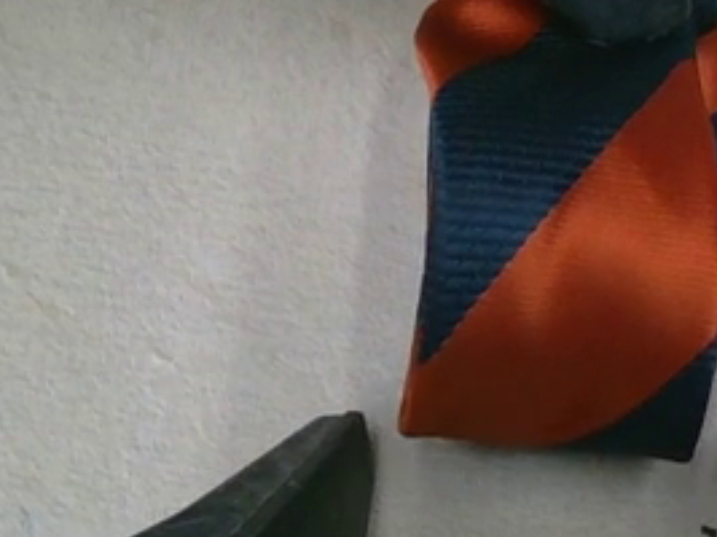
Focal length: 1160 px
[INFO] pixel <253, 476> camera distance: 12.5 centimetres
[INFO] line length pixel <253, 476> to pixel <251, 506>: 1.0 centimetres
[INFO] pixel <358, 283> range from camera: 16.4 centimetres
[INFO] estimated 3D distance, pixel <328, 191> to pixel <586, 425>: 5.7 centimetres
